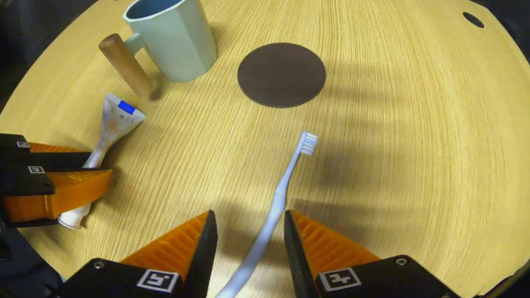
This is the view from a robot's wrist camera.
Planning a pinch grasp on the dark round coaster @ <281, 70>: how wide is it?
[A] 3.2 inches
[B] 5.5 inches
-> A
Which is farther from the spot the photo was taken from, the toothbrush @ <230, 291> or the cup @ <166, 18>?
[A] the cup
[B] the toothbrush
-> A
